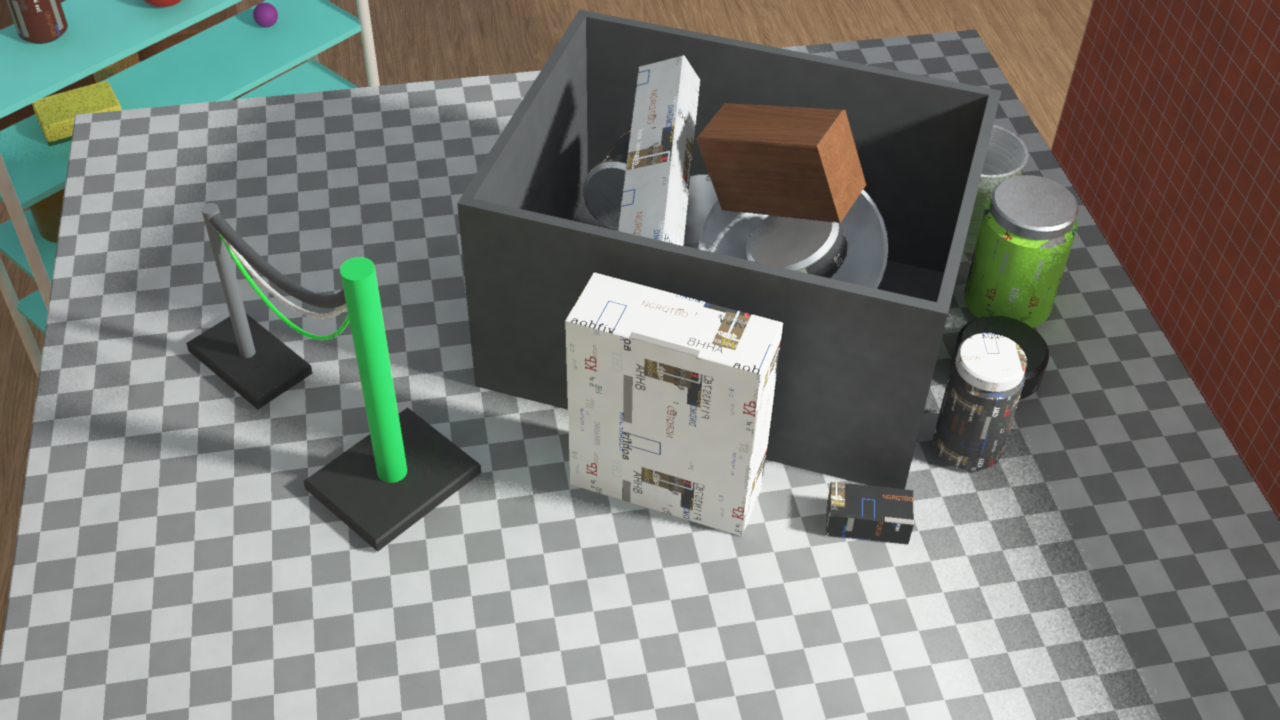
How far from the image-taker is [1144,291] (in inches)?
67.51

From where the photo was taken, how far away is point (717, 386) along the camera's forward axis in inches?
42.59

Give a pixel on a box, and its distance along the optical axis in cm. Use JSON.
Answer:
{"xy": [870, 513], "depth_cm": 118.4}

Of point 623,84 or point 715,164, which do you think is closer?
point 715,164

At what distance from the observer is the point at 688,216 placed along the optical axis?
4.321ft

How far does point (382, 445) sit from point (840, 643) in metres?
0.407

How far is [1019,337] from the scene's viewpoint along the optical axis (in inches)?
52.03

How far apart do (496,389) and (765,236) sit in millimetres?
283

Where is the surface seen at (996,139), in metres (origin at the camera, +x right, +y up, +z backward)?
(0.357, 0.221, -1.427)

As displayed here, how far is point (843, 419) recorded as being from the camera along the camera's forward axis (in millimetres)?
1193

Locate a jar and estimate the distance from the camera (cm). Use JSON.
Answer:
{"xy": [1022, 249], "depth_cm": 129.7}

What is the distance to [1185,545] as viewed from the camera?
1.204m

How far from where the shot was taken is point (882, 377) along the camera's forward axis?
1145 millimetres

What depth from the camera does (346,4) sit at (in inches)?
128.77

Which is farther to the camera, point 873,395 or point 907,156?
point 907,156

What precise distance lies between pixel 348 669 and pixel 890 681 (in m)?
0.422

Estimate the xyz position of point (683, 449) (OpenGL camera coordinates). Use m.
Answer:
(0.035, -0.072, -1.149)

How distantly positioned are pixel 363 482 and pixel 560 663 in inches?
9.50
